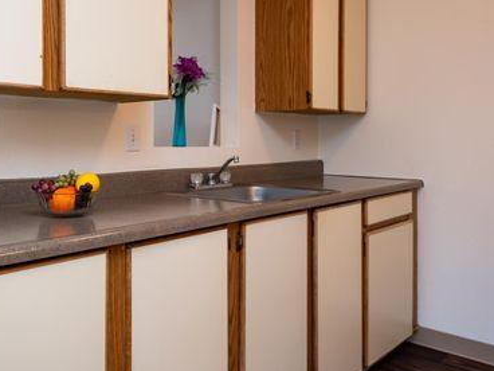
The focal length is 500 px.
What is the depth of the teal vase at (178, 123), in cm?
242.2
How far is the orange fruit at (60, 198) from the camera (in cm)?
142.6
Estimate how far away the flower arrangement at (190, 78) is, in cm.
245.9
